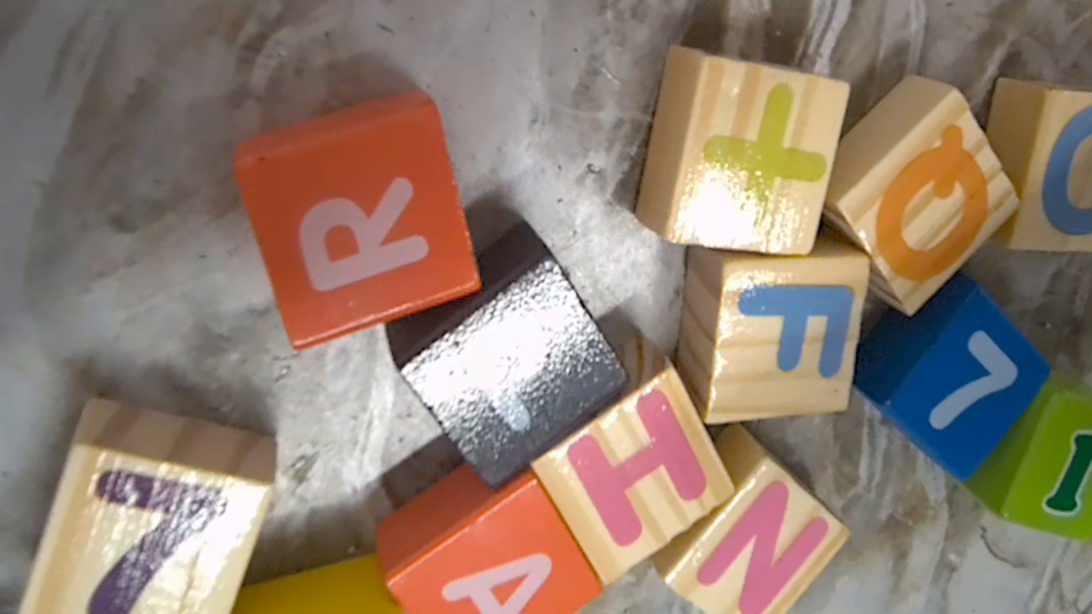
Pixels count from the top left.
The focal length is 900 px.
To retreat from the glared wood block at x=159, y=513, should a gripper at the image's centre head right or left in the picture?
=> right
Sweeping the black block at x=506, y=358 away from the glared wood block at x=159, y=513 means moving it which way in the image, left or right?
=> right
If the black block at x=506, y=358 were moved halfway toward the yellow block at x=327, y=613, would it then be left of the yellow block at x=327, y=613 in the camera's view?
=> no
